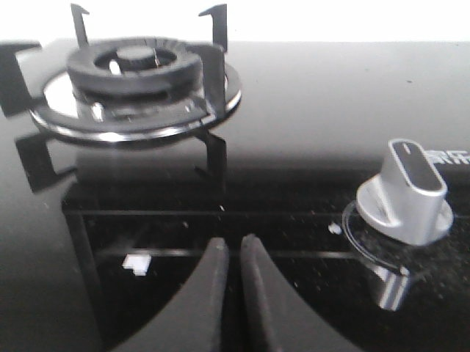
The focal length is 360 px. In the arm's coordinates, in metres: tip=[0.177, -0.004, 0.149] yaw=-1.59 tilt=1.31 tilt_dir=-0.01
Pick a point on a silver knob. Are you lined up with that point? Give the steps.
Silver knob: pixel (402, 202)
Spot straight below the gripper: (235, 335)
Error right in the image ≈ 0.075 m
Error up in the image ≈ 0.045 m
Image right, in the arm's axes = (cos(yaw), sin(yaw)) = (cos(-1.59), sin(-1.59)) = (-0.019, -1.000)
Image up, in the arm's axes = (-sin(yaw), cos(yaw)) = (1.000, -0.019)
Move = error right × image right + error up × image up = 0.075 × (-0.019, -1.000) + 0.045 × (1.000, -0.019) = (0.044, -0.076) m
New position = tip + move = (0.177, -0.004) + (0.044, -0.076) = (0.221, -0.080) m
Length of the move = √(0.044² + (-0.076)²) = 0.088 m
Lined up (within 0.02 m)? 0.088 ≥ 0.02, so no
